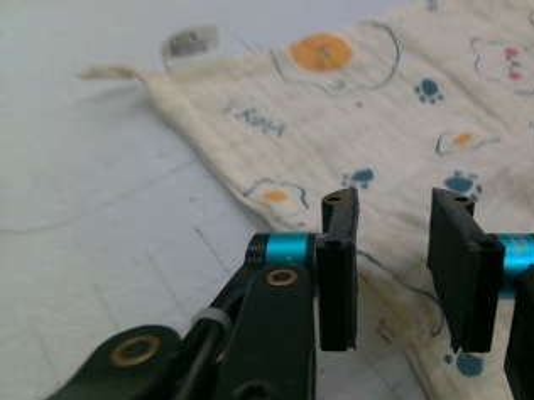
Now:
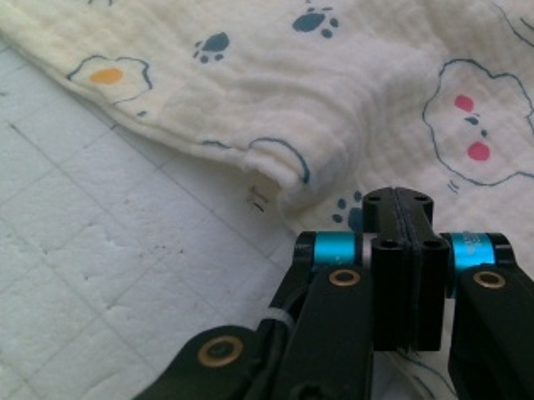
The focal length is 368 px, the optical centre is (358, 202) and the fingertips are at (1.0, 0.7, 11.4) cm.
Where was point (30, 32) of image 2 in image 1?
[220, 153]
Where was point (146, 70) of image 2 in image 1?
[303, 195]
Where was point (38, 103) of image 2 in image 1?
[217, 212]
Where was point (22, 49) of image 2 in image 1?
[213, 166]
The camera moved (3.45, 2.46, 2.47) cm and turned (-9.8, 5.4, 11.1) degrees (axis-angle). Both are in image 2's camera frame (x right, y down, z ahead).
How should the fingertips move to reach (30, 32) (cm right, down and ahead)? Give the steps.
Match in image 1: (220, 153)
Lens distortion: small
Without the rotation = (220, 153) rotated by (9.8, -5.4, -11.1) degrees = (160, 117)
Shift in x = 160 - 30 = 130 px
Pixels from centre = 160 - 358 = -198 px
Depth = (focal length * move right - pixels from centre * move ahead) / shift = (368 * 3.45 - (-198) * 2.47) / 130 = (1269.6 - (-489.06)) / 130 = 1758.66 / 130 = 13.5 cm
Right of the camera = (x - centre x) * depth / focal length = (30 - 358) * 13.5 / 368 = -12.0 cm
Down from the camera = (y - centre y) * depth / focal length = (32 - 202) * 13.5 / 368 = -6.2 cm
From the fingertips = (right, down, depth) - fingertips = (-12.0, -6.2, 13.5) - (1.0, 0.7, 11.4) = (-13.0, -6.9, 2.1) cm
Would closing now pinch that exact spot? no
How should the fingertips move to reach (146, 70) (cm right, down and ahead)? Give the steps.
Match in image 1: (303, 195)
Lens distortion: small
Without the rotation = (303, 195) rotated by (9.8, -5.4, -11.1) degrees = (259, 145)
Shift in x = 259 - 146 = 113 px
Pixels from centre = 259 - 358 = -99 px
Depth = (focal length * move right - pixels from centre * move ahead) / shift = (368 * 3.45 - (-99) * 2.47) / 113 = (1269.6 - (-244.53)) / 113 = 1514.13 / 113 = 13.4 cm
Right of the camera = (x - centre x) * depth / focal length = (146 - 358) * 13.4 / 368 = -7.7 cm
Down from the camera = (y - centre y) * depth / focal length = (70 - 202) * 13.4 / 368 = -4.8 cm
From the fingertips = (right, down, depth) - fingertips = (-7.7, -4.8, 13.4) - (1.0, 0.7, 11.4) = (-8.7, -5.5, 2.0) cm
Would closing now pinch that exact spot? no
